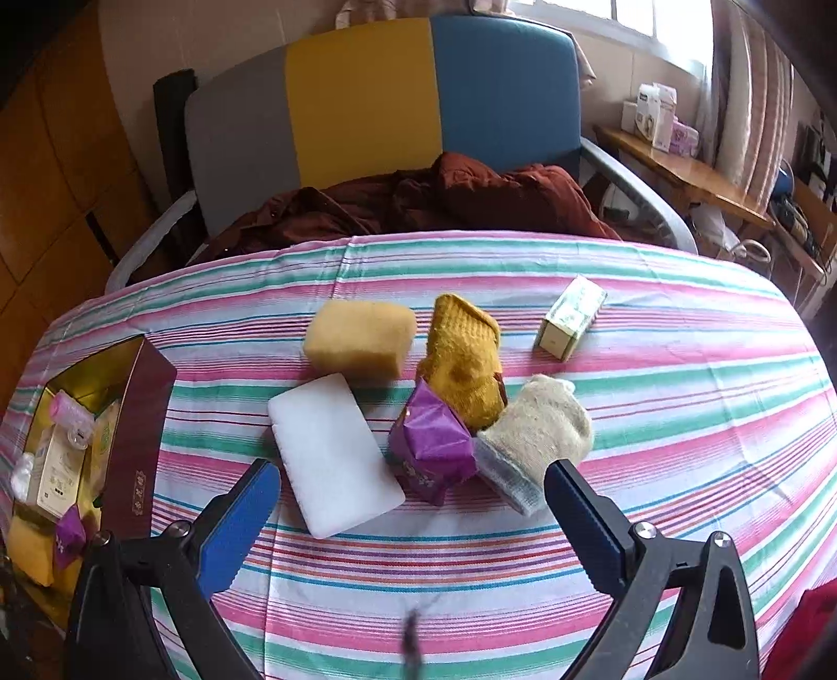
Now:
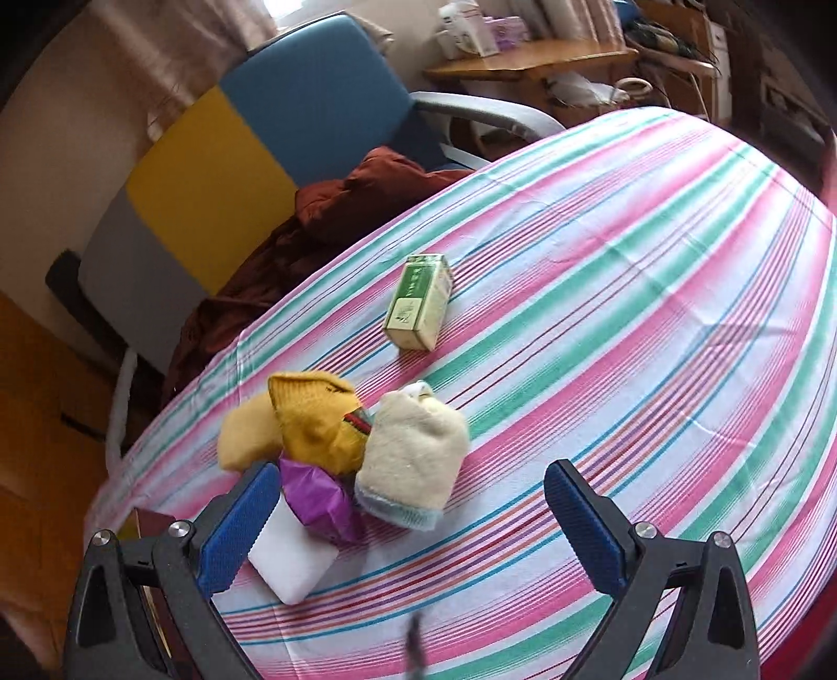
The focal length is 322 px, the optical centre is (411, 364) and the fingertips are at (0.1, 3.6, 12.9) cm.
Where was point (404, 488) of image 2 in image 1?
[542, 465]
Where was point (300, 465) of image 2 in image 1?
[433, 394]
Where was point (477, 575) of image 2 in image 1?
[540, 574]
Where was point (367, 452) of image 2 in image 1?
[507, 417]
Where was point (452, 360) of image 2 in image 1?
[578, 380]
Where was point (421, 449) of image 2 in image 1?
[567, 438]
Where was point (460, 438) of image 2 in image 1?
[589, 446]
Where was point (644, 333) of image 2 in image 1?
[709, 441]
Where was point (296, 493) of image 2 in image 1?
[420, 421]
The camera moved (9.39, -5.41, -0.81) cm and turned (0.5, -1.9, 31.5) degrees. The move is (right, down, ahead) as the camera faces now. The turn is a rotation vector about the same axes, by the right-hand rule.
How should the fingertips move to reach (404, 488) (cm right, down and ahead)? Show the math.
In image 1: (542, 465)
Lens distortion: too large to triangulate
Estimated depth ≈ 15.8 cm
Right of the camera ≈ -0.4 cm
Down from the camera ≈ 6.4 cm
Offset = (right, down, depth) - fingertips = (-0.4, 6.4, 15.8) - (0.1, 3.6, 12.9) = (-0.5, 2.8, 2.9) cm
Between the fingers? no
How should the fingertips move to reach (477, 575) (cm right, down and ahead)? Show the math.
In image 1: (540, 574)
Lens distortion: too large to triangulate
Estimated depth ≈ 15.1 cm
Right of the camera ≈ 3.8 cm
Down from the camera ≈ 11.9 cm
Offset = (right, down, depth) - fingertips = (3.8, 11.9, 15.1) - (0.1, 3.6, 12.9) = (3.7, 8.3, 2.2) cm
Between the fingers? no
